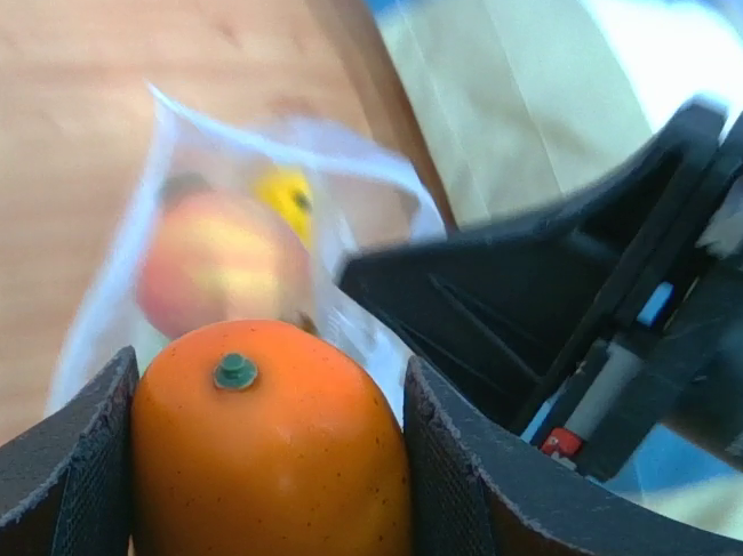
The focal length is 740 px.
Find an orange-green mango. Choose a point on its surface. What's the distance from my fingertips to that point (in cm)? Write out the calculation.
Where the fingertips would meet: pixel (278, 377), depth ≈ 14.9 cm
Orange-green mango: pixel (271, 507), depth ≈ 11.1 cm
Forward = object depth - fingertip depth = 11.1 - 14.9 = -3.8 cm
Right of the fingertips ≈ -0.1 cm
Down from the fingertips ≈ 1.5 cm
Distance = √(forward² + right² + down²) = √((-3.8)² + (-0.1)² + 1.5²) = 4.1 cm
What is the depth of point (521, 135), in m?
0.50
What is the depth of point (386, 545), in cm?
11.7
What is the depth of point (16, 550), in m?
0.07
